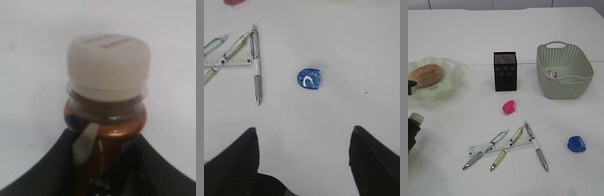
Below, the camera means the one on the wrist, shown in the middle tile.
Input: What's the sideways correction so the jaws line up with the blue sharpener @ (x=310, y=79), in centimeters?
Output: 1.6 cm to the right.
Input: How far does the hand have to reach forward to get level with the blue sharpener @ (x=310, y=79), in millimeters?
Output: 224 mm.
